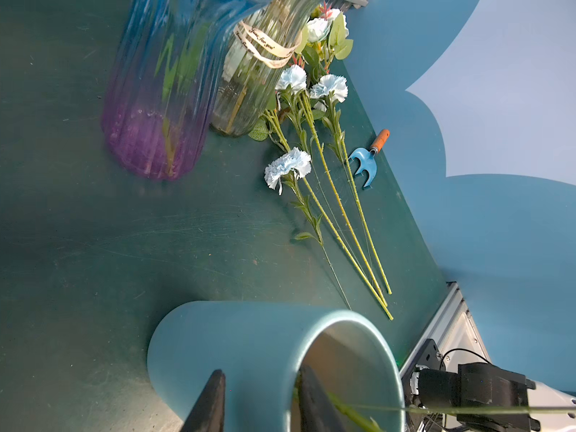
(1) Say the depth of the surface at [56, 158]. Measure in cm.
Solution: 22.1 cm
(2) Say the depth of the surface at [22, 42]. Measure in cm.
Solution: 23.3 cm
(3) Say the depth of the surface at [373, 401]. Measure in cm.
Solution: 12.5 cm
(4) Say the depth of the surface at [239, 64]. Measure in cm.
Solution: 26.7 cm
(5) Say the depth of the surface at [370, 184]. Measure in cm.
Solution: 54.7 cm
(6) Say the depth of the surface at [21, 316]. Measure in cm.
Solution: 17.5 cm
